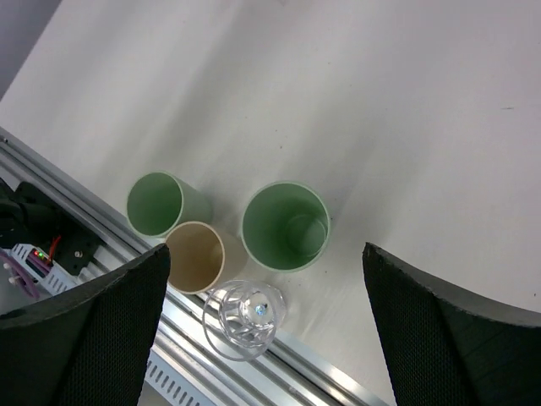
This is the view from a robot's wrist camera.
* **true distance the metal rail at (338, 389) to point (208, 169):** 13 inches.
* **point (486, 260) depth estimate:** 15 inches.
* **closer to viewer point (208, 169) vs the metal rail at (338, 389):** The metal rail at (338, 389).
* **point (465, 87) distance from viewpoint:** 16 inches.
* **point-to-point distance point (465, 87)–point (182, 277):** 16 inches.
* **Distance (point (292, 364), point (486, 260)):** 10 inches.
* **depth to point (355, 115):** 17 inches.
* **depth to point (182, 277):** 15 inches.
